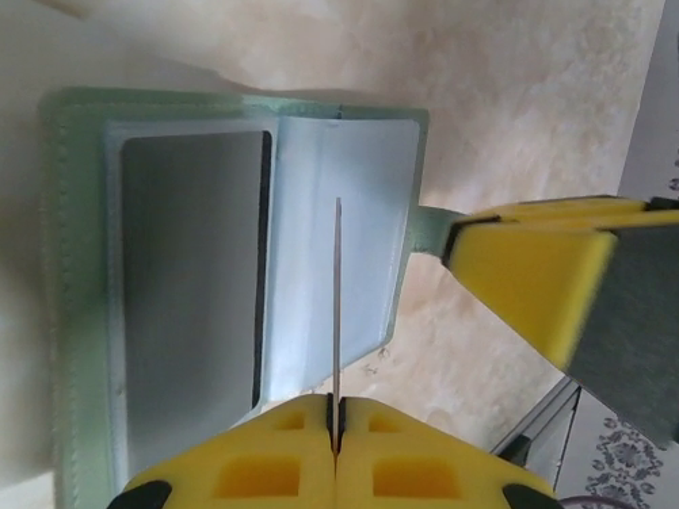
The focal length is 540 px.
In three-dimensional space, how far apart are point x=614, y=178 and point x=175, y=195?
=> 51.6 centimeters
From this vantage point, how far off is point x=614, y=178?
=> 52.7 centimeters
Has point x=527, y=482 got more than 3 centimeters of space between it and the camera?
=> Yes
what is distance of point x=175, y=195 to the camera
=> 11.9 centimeters
